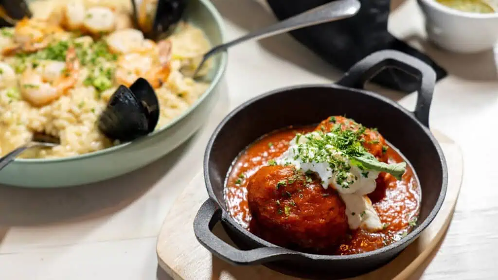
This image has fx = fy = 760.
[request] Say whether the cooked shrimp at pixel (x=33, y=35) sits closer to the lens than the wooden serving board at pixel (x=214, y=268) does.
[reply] No.
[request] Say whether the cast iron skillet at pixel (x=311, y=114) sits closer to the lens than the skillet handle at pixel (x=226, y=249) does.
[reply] No.
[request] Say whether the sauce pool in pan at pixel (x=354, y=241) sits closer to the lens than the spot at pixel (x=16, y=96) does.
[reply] Yes.
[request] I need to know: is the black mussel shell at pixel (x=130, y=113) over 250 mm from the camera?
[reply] Yes.
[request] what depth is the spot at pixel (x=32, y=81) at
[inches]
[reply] 24.6 in.
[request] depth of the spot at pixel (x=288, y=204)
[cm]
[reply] 49.9 cm.
